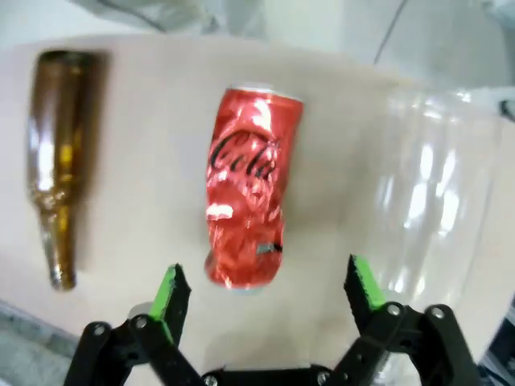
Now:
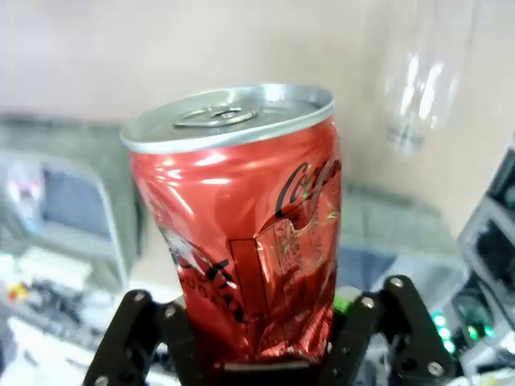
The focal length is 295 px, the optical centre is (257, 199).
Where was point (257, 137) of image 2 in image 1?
moved
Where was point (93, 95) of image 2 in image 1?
[48, 307]
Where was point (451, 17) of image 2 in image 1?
[444, 206]
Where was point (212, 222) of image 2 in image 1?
moved
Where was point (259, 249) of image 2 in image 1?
moved
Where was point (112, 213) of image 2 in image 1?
out of view
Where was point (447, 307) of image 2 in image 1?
out of view
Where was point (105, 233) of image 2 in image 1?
out of view
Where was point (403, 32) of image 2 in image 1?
[381, 247]
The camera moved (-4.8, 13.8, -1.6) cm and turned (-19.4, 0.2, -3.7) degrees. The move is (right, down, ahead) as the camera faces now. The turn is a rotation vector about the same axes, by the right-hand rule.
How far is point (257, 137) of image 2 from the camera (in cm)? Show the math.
Match in image 1: it moved, so can't triangulate
Estimated depth ≈ 7.6 cm
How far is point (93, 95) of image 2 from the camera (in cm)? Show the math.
Match in image 1: (48, 307)
Lens distortion: too large to triangulate
Estimated depth ≈ 29.6 cm
